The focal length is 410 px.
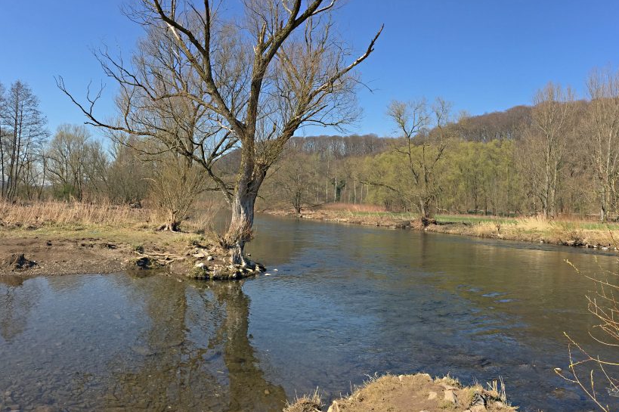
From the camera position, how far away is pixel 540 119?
38.6 metres

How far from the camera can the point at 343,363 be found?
247 inches

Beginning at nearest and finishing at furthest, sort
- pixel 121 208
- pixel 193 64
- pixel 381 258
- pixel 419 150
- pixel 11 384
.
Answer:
pixel 11 384
pixel 193 64
pixel 381 258
pixel 121 208
pixel 419 150

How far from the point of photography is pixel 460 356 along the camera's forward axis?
6.67 metres

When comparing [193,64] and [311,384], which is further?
[193,64]

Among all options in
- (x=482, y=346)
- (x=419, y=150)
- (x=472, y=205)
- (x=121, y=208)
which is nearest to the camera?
(x=482, y=346)

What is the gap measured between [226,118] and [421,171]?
32.9 meters

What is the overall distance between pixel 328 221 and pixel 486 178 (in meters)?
25.4

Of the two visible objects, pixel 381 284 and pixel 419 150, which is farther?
pixel 419 150

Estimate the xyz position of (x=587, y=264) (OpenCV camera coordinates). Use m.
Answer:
(11.60, 2.42, 16.82)

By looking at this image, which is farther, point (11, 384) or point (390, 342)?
point (390, 342)

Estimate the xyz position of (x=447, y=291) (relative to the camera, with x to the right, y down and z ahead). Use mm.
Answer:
(3932, 2418, 11604)

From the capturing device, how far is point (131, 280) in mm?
11334

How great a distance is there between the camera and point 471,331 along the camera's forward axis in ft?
26.3

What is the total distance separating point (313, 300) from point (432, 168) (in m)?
32.5

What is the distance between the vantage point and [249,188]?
506 inches

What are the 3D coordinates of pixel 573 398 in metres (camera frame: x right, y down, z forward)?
(3.39, 2.47, 5.24)

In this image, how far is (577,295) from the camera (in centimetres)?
1126

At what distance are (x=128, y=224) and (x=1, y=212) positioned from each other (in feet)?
16.7

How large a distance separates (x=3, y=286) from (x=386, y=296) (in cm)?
927

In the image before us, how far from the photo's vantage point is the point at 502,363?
21.0 feet

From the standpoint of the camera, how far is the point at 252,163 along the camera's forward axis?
12443 millimetres

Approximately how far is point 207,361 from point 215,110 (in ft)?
24.2
